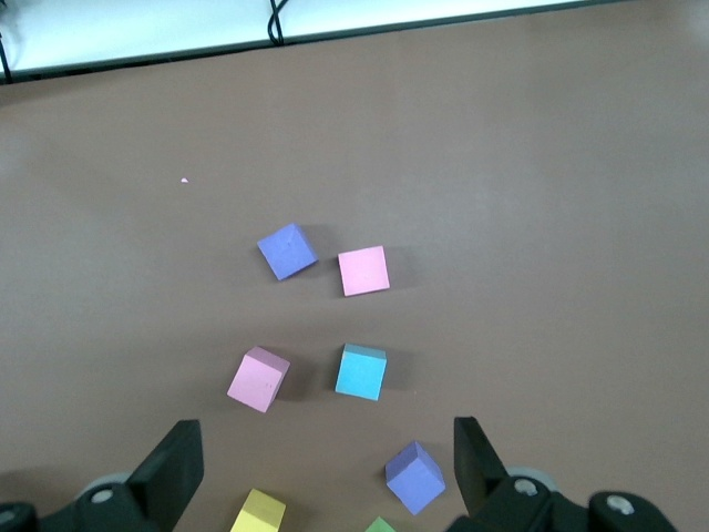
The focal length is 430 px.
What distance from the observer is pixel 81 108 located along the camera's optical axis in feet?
2.168

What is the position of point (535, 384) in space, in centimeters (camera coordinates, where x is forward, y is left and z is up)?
(64.1, -26.8, -17.5)

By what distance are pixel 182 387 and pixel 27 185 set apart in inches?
15.70

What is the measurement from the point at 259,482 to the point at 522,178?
2.008 ft

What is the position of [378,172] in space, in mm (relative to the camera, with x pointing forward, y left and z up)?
(647, -32, 144)

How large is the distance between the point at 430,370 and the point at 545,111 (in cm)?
42.6

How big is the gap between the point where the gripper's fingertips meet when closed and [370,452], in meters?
0.538

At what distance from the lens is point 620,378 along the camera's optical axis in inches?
25.07

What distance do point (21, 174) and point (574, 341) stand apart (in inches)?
35.02

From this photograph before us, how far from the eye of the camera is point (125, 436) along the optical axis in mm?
662

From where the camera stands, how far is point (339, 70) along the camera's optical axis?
2.123 feet

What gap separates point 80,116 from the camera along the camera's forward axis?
0.661m

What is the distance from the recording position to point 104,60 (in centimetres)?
65.6

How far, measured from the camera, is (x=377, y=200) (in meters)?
0.647

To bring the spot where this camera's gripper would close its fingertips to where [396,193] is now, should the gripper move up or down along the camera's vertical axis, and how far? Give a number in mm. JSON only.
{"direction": "up", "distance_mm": 172}

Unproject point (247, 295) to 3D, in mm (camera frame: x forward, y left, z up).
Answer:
(656, 167, -42)

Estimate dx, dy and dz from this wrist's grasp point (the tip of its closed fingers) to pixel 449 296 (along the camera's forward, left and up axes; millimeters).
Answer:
(481, -149, 17)

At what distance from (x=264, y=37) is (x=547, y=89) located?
43.6cm

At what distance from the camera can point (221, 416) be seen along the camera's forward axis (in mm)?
658

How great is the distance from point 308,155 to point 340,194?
0.252ft

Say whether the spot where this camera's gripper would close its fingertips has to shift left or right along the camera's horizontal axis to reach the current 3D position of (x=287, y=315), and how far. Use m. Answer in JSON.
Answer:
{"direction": "left", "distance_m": 0.095}

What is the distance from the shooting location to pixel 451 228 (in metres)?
0.644
